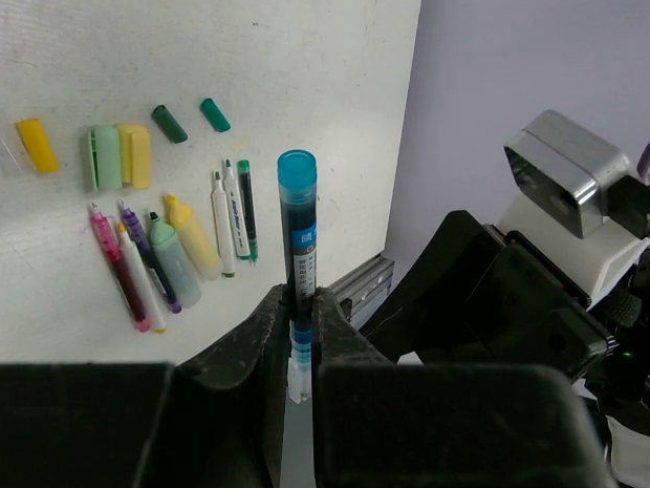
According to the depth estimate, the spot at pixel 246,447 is 59 millimeters from the camera.
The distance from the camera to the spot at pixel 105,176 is 270 millimeters.
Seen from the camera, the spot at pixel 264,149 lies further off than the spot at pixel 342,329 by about 332 millimeters.
